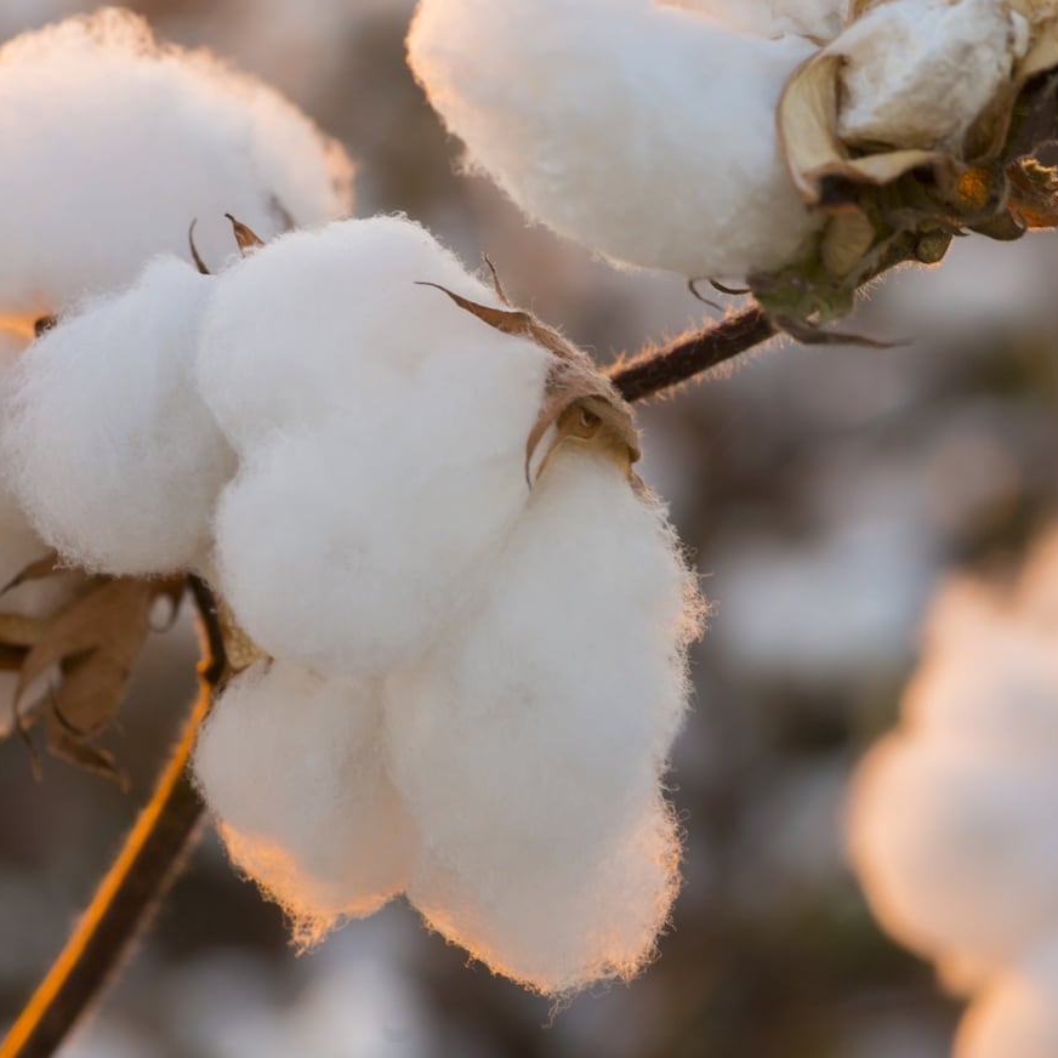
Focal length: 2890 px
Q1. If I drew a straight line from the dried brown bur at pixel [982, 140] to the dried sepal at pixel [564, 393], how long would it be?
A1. Around 48 mm

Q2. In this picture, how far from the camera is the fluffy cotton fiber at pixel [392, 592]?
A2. Around 286 mm

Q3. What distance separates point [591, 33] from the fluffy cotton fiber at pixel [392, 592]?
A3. Around 58 mm

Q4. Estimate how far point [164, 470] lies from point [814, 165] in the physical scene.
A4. Around 76 mm

